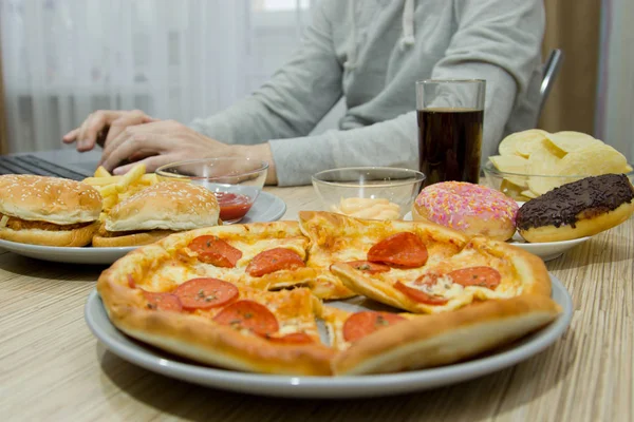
- the pizza slice at column 421, row 263 distance from the pizza crust at column 445, row 337: 156 millimetres
- the pizza crust at column 445, row 337 depth from viewpoint: 508 millimetres
- the pizza slice at column 421, row 263/the bowl of chips at column 549, row 161 closer to camera: The pizza slice
- estimated depth of the spot at column 598, row 345: 605 millimetres
